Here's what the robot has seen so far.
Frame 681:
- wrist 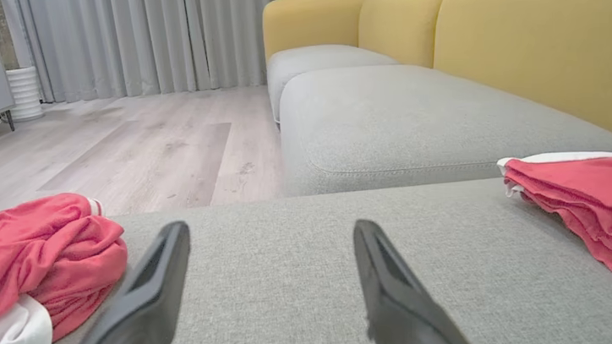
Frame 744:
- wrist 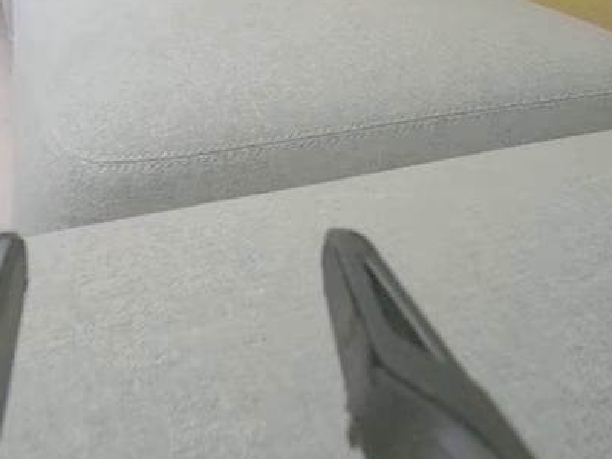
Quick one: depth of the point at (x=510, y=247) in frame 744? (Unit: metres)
The point at (x=510, y=247) in frame 744 sits 0.309 m from the camera.

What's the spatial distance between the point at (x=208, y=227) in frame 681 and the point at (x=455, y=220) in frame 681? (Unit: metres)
The estimated distance from the point at (x=455, y=220) in frame 681 to the point at (x=208, y=227) in frame 681 is 0.226 m.

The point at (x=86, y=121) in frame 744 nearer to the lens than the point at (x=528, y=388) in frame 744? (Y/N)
N

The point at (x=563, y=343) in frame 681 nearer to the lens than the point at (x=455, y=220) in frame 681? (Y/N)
Y

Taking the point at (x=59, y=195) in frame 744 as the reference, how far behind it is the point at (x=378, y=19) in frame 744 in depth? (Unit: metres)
From the viewpoint, the point at (x=378, y=19) in frame 744 is farther than the point at (x=59, y=195) in frame 744 by approximately 0.175 m.

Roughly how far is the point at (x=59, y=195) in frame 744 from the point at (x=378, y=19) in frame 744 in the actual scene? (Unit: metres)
The point at (x=378, y=19) in frame 744 lies at a distance from the point at (x=59, y=195) in frame 744 of about 0.342 m.

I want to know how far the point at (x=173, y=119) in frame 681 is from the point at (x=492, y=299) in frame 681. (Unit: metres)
The straight-line distance between the point at (x=173, y=119) in frame 681 and the point at (x=492, y=299) in frame 681 is 2.543 m.

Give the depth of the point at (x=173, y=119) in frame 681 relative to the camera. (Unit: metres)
Relative to the camera, the point at (x=173, y=119) in frame 681 sits at a depth of 2.584 m.

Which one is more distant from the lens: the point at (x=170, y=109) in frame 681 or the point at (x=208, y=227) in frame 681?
Measured from the camera, the farther of the point at (x=170, y=109) in frame 681 and the point at (x=208, y=227) in frame 681 is the point at (x=170, y=109) in frame 681.

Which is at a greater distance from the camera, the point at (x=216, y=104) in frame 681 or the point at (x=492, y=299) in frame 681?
Given the point at (x=216, y=104) in frame 681 and the point at (x=492, y=299) in frame 681, the farther one from the lens is the point at (x=216, y=104) in frame 681.

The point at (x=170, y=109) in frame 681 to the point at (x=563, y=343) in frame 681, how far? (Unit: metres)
The point at (x=170, y=109) in frame 681 and the point at (x=563, y=343) in frame 681 sit about 2.942 m from each other.

